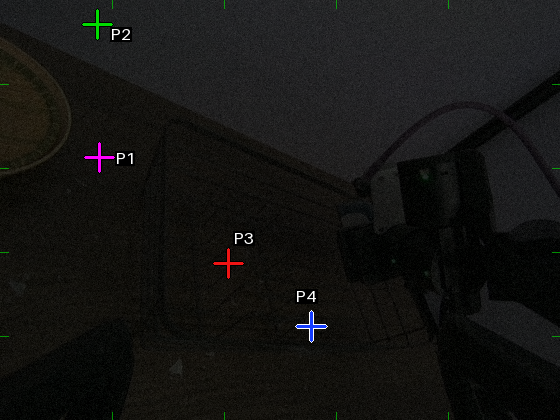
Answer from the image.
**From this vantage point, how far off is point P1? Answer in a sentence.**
Looking through the camera, point P1 is about 43.2 cm away.

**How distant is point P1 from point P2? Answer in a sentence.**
Point P2 and point P1 sit about 20.2 cm from each other.

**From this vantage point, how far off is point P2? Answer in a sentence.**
Seen from the camera, point P2 lies at a depth of 47.7 cm.

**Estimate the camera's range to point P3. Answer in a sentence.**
The distance between the lens and point P3 is 47.3 cm.

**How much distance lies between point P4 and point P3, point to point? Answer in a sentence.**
In the real scene, point P4 and point P3 are separated by 15.7 cm, point to point.

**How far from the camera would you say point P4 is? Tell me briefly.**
Measured from the camera, point P4 is 50.7 cm away.

